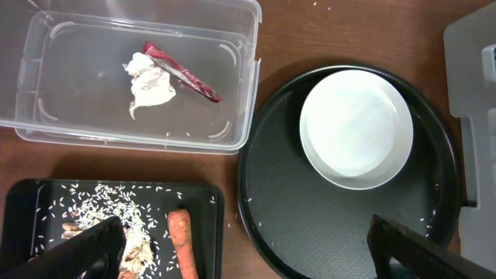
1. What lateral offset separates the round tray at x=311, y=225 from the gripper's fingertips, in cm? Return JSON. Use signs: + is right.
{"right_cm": 9.7}
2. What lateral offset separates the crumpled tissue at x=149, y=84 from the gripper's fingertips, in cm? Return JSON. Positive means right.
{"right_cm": -13.5}
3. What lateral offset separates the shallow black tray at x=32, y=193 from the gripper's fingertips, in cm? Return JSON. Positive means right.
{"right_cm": -29.1}
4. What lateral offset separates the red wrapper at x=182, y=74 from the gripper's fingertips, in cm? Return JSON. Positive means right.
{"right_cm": -9.1}
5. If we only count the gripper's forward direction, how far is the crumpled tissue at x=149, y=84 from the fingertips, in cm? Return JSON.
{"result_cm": 27.2}
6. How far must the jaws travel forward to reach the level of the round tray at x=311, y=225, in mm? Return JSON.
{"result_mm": 219}
